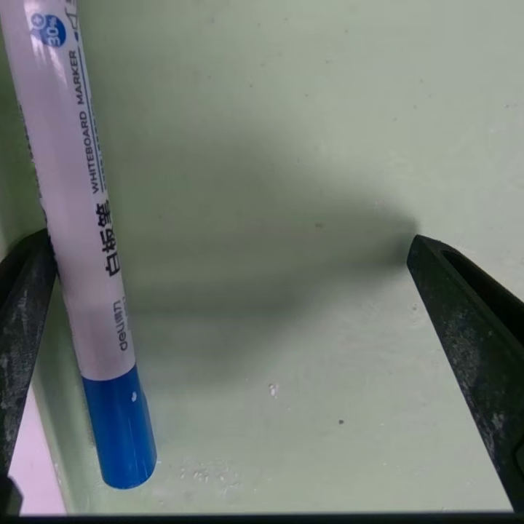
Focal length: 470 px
<question>Edge to edge, how wide is the blue cap? Reply in plain English.</question>
<answer>The blue cap is approximately 1.7 centimeters in width.</answer>
